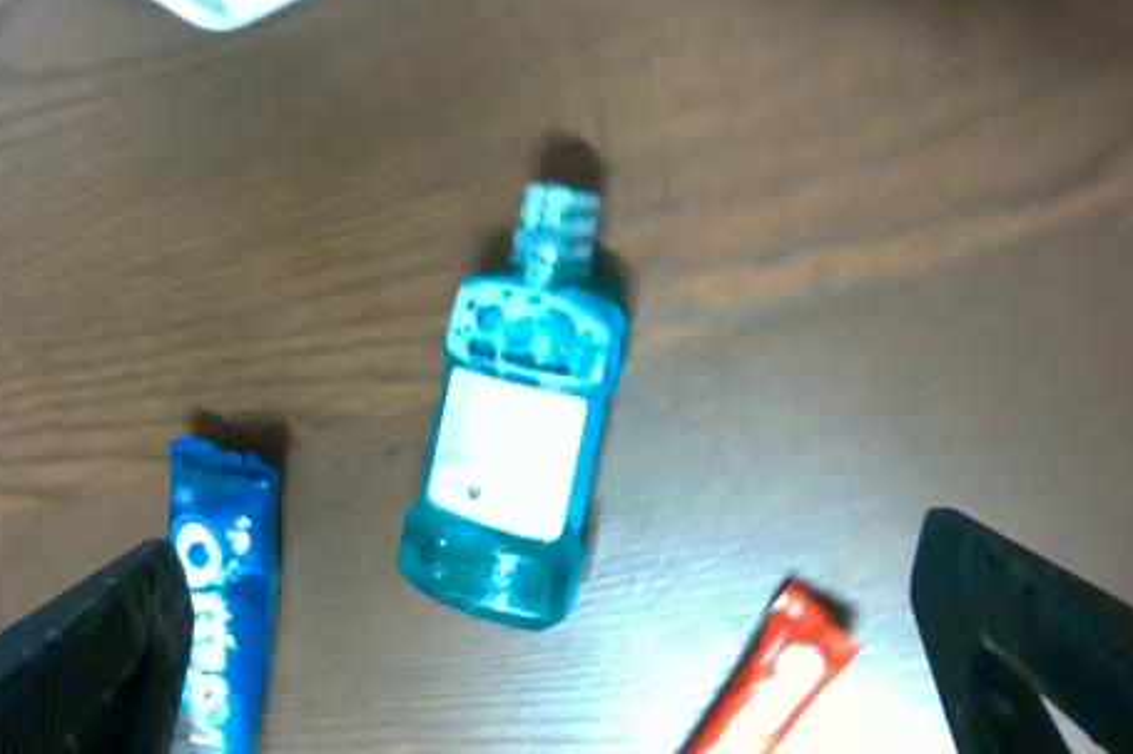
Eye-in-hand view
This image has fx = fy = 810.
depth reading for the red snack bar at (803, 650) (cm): 30.7
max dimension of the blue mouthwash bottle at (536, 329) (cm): 17.0
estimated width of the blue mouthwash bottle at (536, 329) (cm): 6.6
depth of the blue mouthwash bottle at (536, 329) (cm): 31.3
